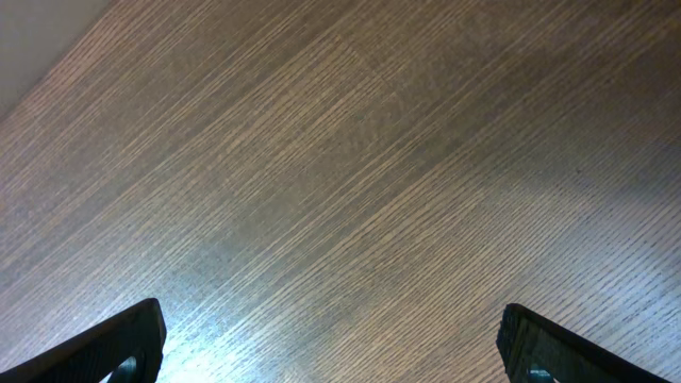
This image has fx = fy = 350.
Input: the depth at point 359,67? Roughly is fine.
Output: 235 mm.
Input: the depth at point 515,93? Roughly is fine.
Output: 220 mm.
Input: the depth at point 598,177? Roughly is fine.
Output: 211 mm.
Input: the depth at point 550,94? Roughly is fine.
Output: 218 mm.
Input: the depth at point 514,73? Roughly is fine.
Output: 221 mm.
